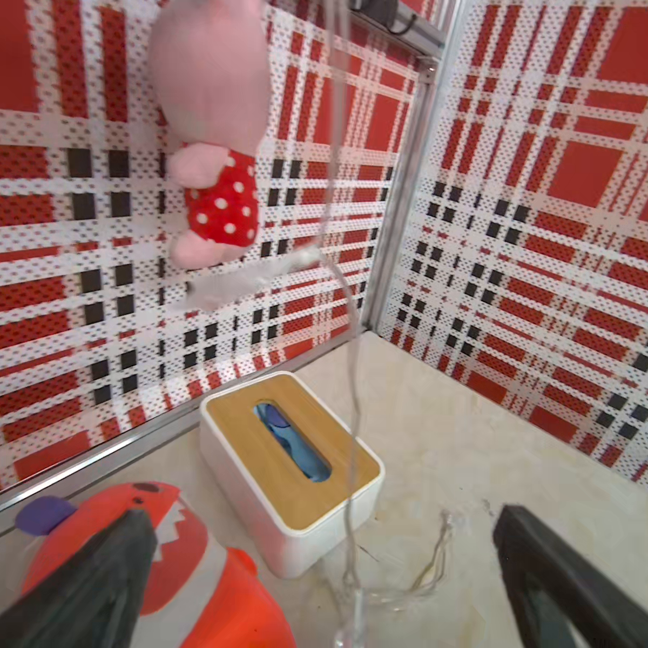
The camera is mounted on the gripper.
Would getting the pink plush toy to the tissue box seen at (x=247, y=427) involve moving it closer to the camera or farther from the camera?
Farther
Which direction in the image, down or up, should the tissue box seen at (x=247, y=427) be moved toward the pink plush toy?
Up
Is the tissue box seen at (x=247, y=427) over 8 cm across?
Yes
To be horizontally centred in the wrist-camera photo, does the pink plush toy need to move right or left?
Right
